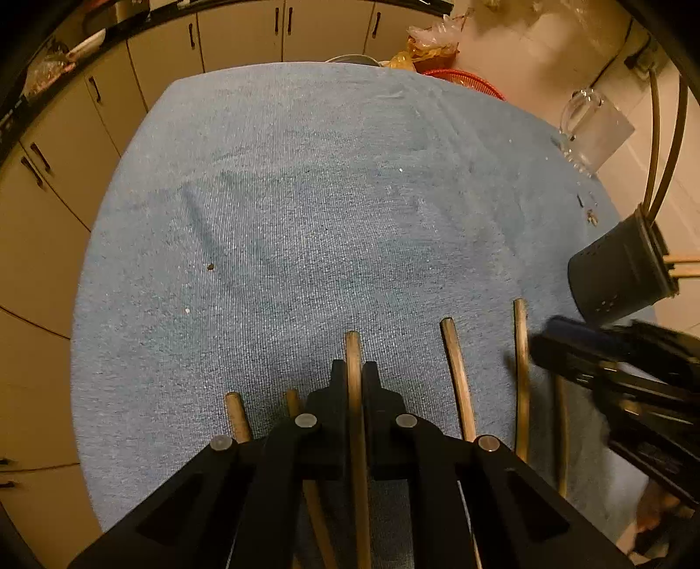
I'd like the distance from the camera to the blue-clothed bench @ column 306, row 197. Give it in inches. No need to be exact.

6

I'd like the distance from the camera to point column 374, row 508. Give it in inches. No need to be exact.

4

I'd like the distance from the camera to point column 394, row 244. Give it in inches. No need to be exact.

6

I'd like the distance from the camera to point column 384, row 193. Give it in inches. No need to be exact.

7

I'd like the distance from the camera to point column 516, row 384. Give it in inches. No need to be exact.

5

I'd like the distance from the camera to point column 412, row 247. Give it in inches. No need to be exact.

6

